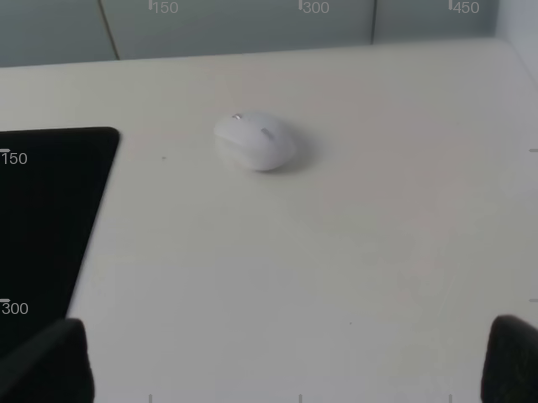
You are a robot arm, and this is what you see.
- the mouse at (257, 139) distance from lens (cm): 48.2
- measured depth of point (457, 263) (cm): 38.6
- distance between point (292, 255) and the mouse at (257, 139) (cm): 14.8
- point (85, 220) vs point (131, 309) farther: point (85, 220)
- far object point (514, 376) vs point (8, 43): point (8, 43)
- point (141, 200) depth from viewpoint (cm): 46.3
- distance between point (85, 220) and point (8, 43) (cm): 46.2
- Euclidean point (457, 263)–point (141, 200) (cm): 32.6
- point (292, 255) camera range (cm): 40.3
